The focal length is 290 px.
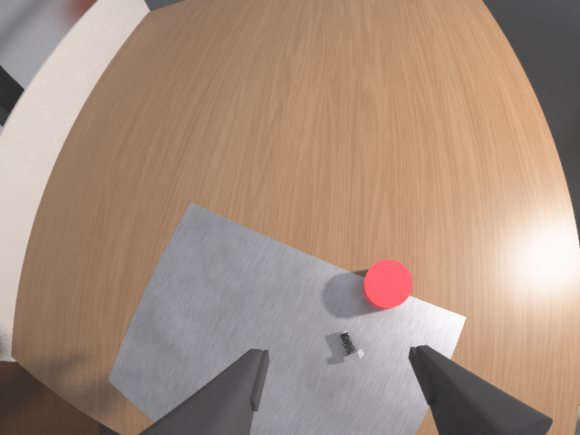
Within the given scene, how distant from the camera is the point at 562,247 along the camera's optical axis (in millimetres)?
266

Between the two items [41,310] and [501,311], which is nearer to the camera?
[501,311]

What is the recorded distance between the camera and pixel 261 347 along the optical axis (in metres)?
0.306

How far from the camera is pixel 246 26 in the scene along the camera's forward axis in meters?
0.542

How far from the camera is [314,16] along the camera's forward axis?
0.514 metres

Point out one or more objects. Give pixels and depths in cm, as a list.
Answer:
- cylinder (387, 285): 27.1 cm
- bolt (350, 348): 27.7 cm

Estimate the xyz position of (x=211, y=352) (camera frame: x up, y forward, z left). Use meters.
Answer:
(-0.160, 0.314, 0.096)

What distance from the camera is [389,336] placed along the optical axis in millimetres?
284

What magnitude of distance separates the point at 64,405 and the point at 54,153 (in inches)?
48.11

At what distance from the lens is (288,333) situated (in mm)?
306

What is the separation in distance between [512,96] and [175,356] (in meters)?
0.649

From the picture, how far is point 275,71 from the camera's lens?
0.462 m

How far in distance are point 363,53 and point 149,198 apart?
433mm

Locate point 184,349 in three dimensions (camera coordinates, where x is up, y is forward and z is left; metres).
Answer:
(-0.163, 0.321, 0.133)

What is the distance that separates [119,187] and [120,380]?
0.307m

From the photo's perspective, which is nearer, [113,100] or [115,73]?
[113,100]

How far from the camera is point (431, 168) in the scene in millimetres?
345
